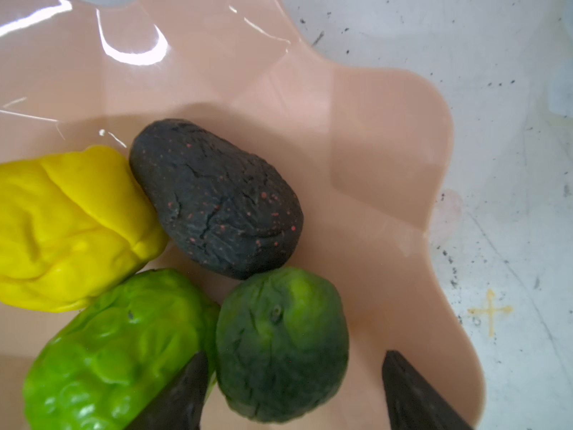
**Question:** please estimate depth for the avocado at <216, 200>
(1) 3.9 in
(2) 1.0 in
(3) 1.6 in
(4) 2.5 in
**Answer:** (1) 3.9 in

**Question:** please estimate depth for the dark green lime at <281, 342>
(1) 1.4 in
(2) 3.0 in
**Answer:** (2) 3.0 in

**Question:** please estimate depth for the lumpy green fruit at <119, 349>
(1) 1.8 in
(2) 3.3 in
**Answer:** (2) 3.3 in

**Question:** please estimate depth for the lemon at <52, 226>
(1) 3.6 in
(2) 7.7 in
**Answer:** (1) 3.6 in

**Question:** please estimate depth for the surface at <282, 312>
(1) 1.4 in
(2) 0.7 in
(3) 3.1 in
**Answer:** (3) 3.1 in

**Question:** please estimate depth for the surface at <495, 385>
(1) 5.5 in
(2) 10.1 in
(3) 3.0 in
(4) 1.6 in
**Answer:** (1) 5.5 in

